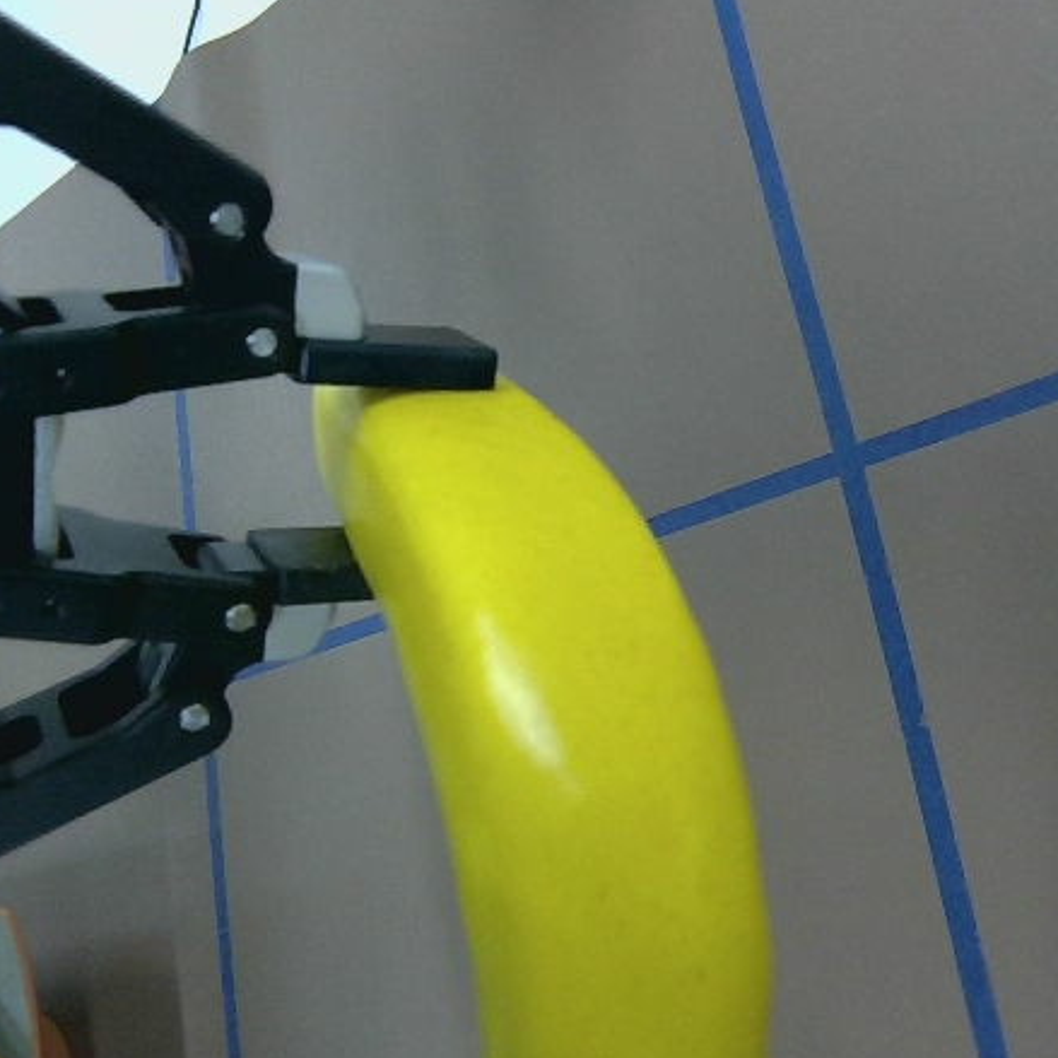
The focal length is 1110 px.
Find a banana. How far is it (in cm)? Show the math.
Location: (574, 724)
Endpoints: (435, 777), (721, 700)
Span in pixels = √((721 - 435)² + (777 - 700)²) = 296 px
Real span ≈ 4.0 cm
Distance from the camera = focal length × real span / span in pixels = 1110 × 4.0 / 296 = 15.0 cm
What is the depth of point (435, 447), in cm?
17.5
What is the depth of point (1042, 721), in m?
0.384
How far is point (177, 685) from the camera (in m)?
0.189
